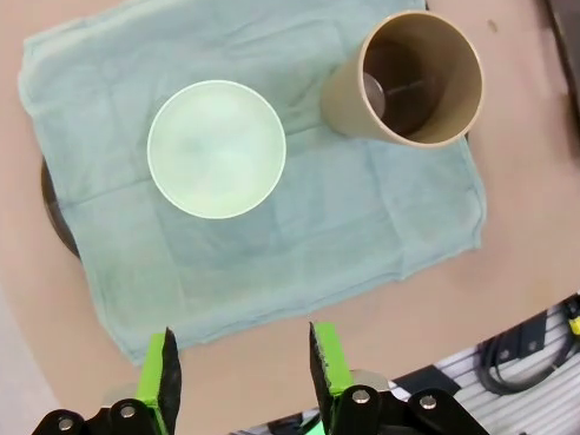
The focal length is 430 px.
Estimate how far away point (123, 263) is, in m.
0.40
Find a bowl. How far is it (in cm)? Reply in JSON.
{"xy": [215, 146], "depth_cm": 39.1}
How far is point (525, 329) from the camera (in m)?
0.62
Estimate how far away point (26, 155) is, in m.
0.38
